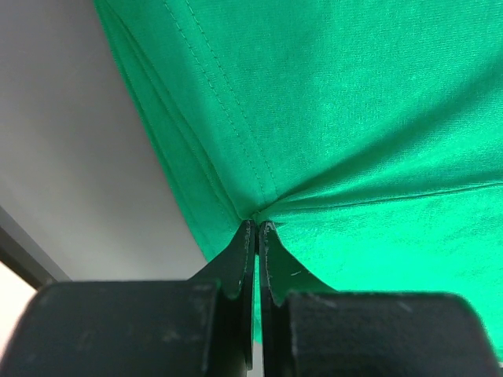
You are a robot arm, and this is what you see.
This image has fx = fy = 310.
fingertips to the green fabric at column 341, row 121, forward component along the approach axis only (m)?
0.020

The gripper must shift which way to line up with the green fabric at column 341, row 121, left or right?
right

